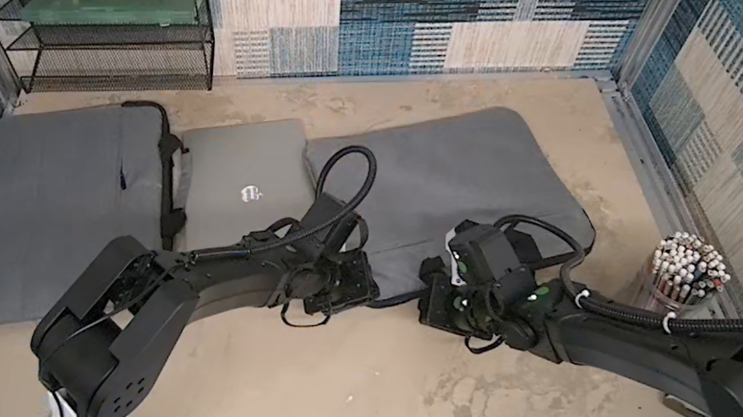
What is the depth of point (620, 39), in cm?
121.2
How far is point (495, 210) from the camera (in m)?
1.003
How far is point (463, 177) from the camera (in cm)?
106.3
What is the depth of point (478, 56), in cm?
124.9
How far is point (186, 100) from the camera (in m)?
1.216
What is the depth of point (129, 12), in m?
0.950
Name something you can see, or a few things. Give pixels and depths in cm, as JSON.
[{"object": "grey zippered laptop sleeve", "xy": [121, 166], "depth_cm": 107.5}, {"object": "black wire mesh shelf", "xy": [111, 6], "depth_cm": 95.5}, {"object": "green board on shelf", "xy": [111, 6], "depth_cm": 95.5}]
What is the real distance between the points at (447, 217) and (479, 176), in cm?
10.6
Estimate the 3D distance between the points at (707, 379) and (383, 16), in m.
0.828
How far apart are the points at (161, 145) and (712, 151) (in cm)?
90.2
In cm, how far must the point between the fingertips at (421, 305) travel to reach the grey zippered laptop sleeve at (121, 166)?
53.4
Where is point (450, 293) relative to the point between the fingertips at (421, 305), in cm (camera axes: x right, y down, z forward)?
1.8, -3.9, -9.5
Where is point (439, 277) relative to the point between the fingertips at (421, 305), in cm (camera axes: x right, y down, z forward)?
0.5, -5.9, -9.2
